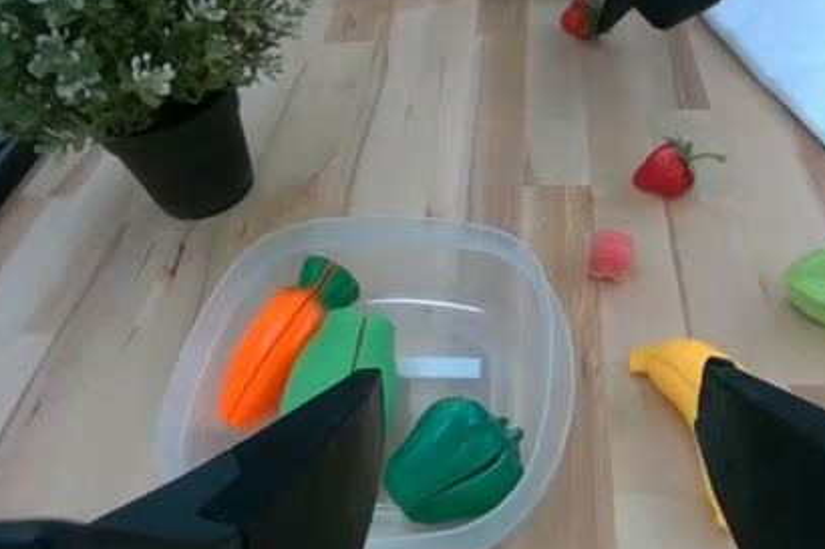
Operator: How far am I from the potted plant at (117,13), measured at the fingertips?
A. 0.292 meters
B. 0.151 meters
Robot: A. 0.292 meters
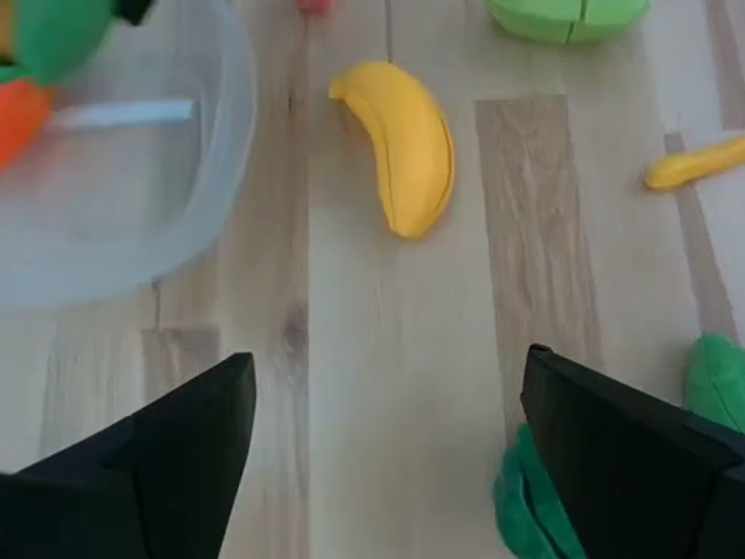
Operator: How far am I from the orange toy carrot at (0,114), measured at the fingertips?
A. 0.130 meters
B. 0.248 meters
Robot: B. 0.248 meters
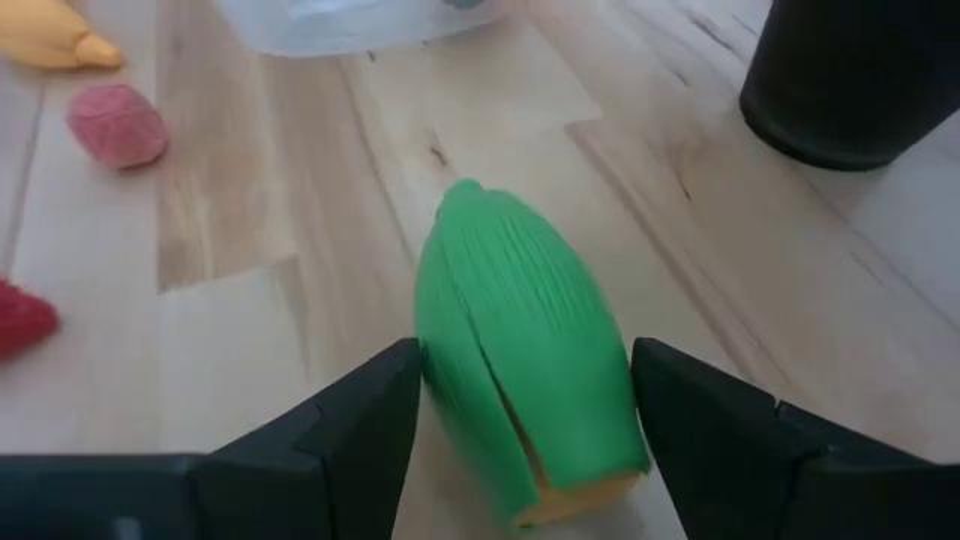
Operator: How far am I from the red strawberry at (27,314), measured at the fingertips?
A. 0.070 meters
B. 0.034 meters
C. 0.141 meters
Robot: C. 0.141 meters
